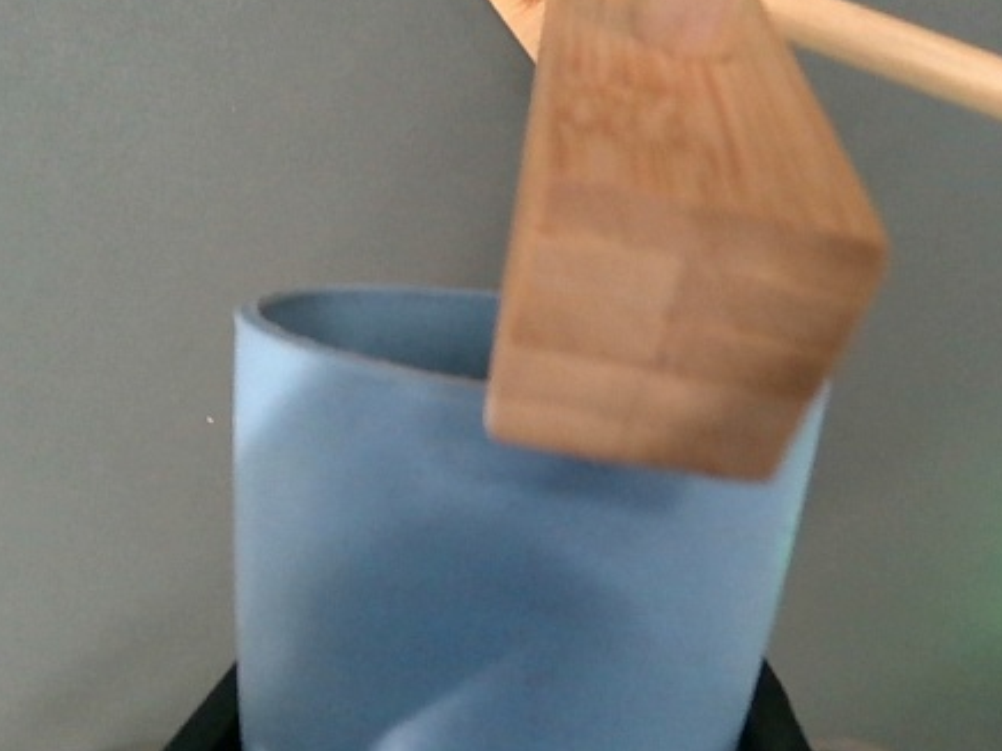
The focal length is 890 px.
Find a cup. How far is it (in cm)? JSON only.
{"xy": [499, 644], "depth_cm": 9.6}
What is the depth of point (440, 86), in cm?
40.2
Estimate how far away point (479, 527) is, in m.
0.092
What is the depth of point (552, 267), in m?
0.068
